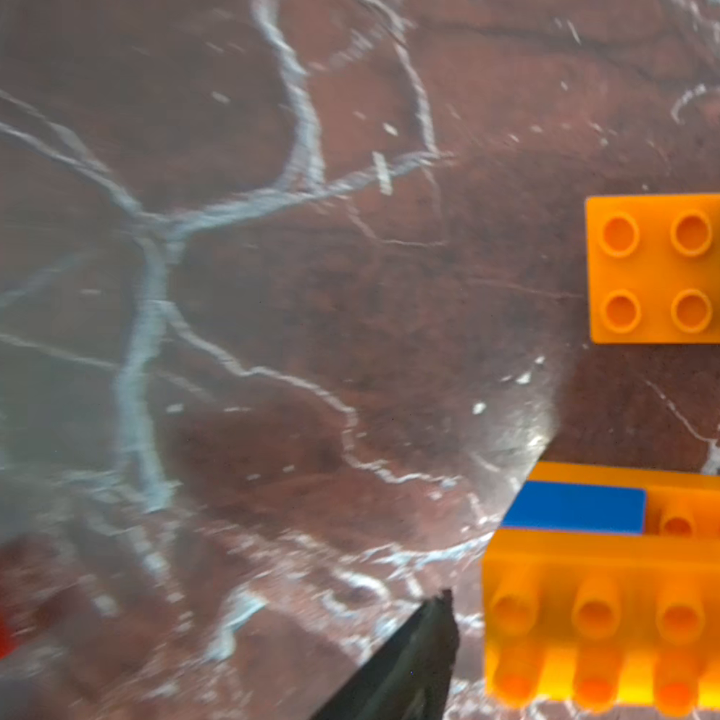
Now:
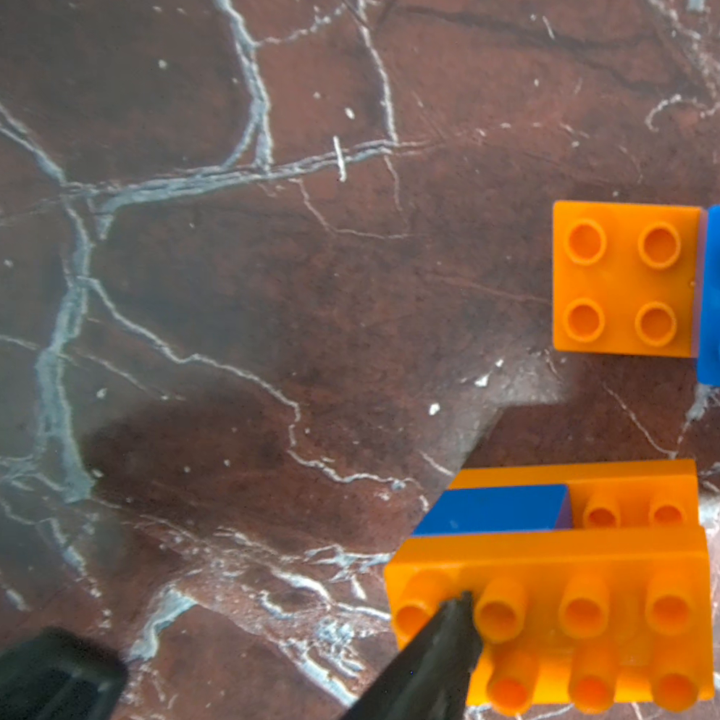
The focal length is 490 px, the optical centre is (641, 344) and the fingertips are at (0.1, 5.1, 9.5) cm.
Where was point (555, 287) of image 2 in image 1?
[591, 282]
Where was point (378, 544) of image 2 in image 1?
[431, 542]
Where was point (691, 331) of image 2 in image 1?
out of view
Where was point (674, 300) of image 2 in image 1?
[708, 286]
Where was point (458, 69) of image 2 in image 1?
[490, 78]
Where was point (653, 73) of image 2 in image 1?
[677, 67]
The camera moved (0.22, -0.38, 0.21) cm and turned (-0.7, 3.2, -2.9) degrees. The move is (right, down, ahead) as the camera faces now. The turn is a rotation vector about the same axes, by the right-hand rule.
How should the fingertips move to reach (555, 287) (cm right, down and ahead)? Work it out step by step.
Match in image 1: (591, 282)
Lens distortion: small
Corrected for the turn = (591, 282) rotated by (0.7, -3.2, 2.9) degrees = (566, 272)
Shift in y = 272 - 287 = -15 px
Pixels from centre = 272 - 344 = -72 px
Depth = (focal length * move down - pixels from centre * move ahead) / shift = (490 * (-0.38) - (-72) * 0.21) / (-15) = (-186.2 - (-15.12)) / (-15) = -171.08 / (-15) = 11.4 cm
Right of the camera = (x - centre x) * depth / focal length = (555 - 641) * 11.4 / 490 = -2.0 cm
Down from the camera = (y - centre y) * depth / focal length = (287 - 344) * 11.4 / 490 = -1.3 cm
From the fingertips = (right, down, depth) - fingertips = (-2.0, -1.3, 11.4) - (0.1, 5.1, 9.5) = (-2.1, -6.4, 1.9) cm
Between the fingers? no
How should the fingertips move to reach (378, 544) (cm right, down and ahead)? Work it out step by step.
Match in image 1: (431, 542)
Lens distortion: small
Corrected for the turn = (431, 542) rotated by (0.7, -3.2, 2.9) degrees = (389, 528)
Shift in y = 528 - 544 = -16 px
Pixels from centre = 528 - 344 = 184 px
Depth = (focal length * move down - pixels from centre * move ahead) / shift = (490 * (-0.38) - 184 * 0.21) / (-16) = (-186.2 - 38.64) / (-16) = -224.84 / (-16) = 14.1 cm
Right of the camera ≈ -7.6 cm
Down from the camera ≈ 5.4 cm
From the fingertips = (right, down, depth) - fingertips = (-7.6, 5.4, 14.1) - (0.1, 5.1, 9.5) = (-7.7, 0.3, 4.6) cm
Between the fingers? no
